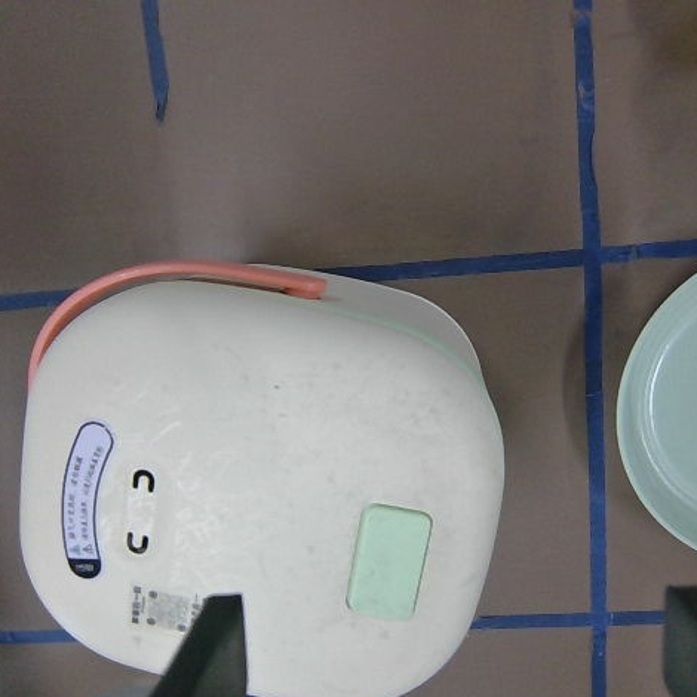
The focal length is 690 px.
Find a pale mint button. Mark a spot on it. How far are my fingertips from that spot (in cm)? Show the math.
Where the fingertips would meet: pixel (451, 609), depth ≈ 16.0 cm
Pale mint button: pixel (393, 533), depth ≈ 24.8 cm
Forward = object depth - fingertip depth = 24.8 - 16.0 = 8.8 cm
Right of the fingertips ≈ -1.5 cm
Down from the fingertips ≈ 0.6 cm
Distance = √(forward² + right² + down²) = √(8.8² + (-1.5)² + 0.6²) = 8.9 cm
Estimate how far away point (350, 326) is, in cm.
25.2
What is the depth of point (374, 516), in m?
0.25
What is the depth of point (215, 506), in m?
0.25
